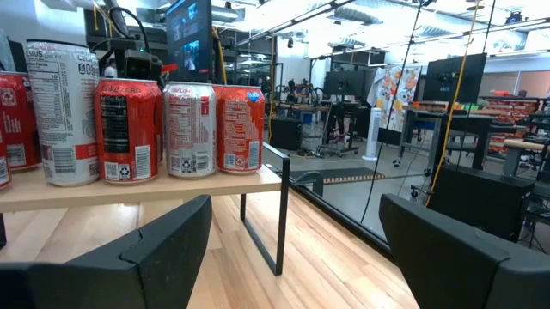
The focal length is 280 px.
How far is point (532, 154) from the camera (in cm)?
221.2
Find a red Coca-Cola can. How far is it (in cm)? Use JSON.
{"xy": [241, 102], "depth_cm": 36.5}
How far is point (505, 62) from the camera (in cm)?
476.3
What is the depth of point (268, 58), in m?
5.167
